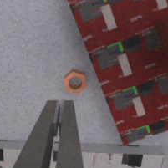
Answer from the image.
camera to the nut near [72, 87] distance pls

27.8 cm

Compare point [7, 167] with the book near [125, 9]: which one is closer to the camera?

The book near [125, 9]

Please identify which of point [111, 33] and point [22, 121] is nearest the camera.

Point [111, 33]

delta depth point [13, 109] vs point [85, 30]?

5.1 cm

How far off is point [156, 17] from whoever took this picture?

24.1 cm

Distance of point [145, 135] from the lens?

28.9 cm

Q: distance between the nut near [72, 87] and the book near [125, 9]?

10.9 cm

